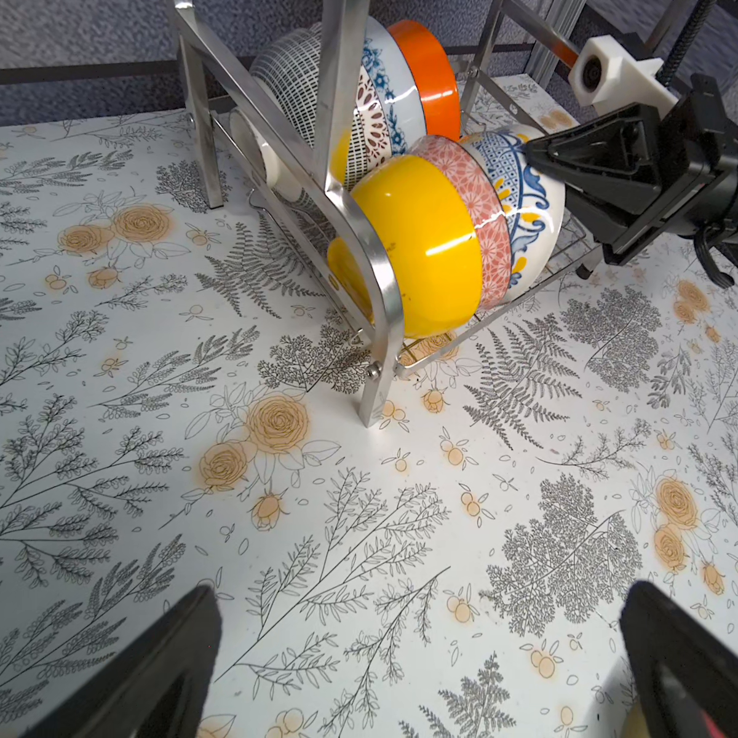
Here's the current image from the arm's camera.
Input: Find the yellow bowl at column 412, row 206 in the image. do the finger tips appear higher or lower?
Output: In the image, the finger tips appear lower than the yellow bowl at column 412, row 206.
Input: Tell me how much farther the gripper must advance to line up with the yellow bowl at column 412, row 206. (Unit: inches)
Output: The remaining forward travel before the fingers are even with the yellow bowl at column 412, row 206 is 7.1 inches.
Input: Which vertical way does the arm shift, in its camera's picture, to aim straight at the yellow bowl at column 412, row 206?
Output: To face the yellow bowl at column 412, row 206 head-on, the arm should shift in its camera frame up.
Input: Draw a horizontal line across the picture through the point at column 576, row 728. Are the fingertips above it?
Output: Yes.
